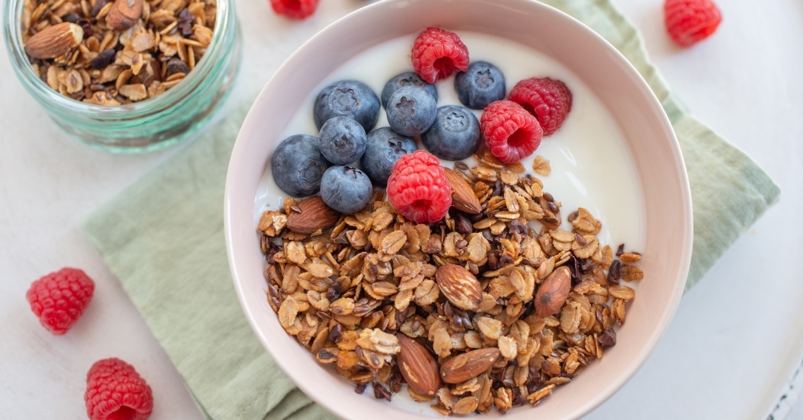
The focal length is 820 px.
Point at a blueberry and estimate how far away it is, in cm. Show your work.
Location: (346, 103)
Endpoints: (314, 103), (378, 105)
Size in the image = sqrt((378 - 314)**2 + (105 - 103)**2) = 64 px
Real size ~ 2.1 cm
Depth = focal length * real size / size in the image = 820 * 2.1 / 64 = 26.9 cm
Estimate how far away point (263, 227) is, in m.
0.269
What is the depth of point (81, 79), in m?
0.298
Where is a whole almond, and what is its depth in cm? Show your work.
Location: (417, 366)
Endpoints: (399, 333), (433, 394)
Size in the image = sqrt((433 - 399)**2 + (394 - 333)**2) = 70 px
Real size ~ 2.2 cm
Depth = focal length * real size / size in the image = 820 * 2.2 / 70 = 25.8 cm
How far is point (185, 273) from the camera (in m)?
0.310
